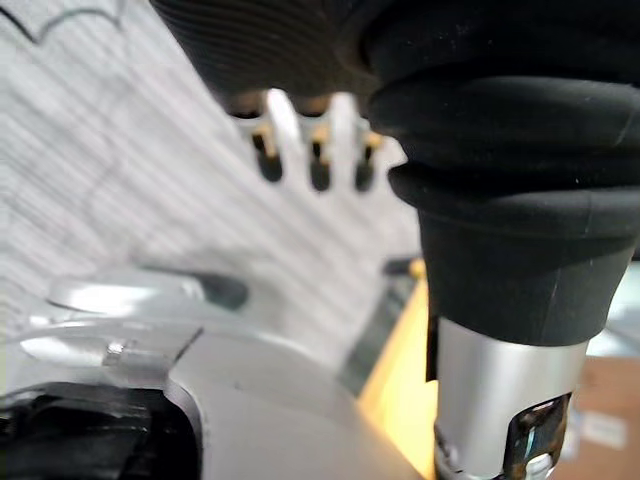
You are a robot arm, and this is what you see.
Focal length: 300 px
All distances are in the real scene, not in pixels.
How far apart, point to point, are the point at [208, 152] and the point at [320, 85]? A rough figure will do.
21 inches
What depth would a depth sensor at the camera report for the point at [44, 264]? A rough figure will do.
17 inches
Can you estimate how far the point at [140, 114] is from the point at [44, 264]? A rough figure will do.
11 inches
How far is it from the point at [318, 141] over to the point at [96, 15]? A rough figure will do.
24 inches
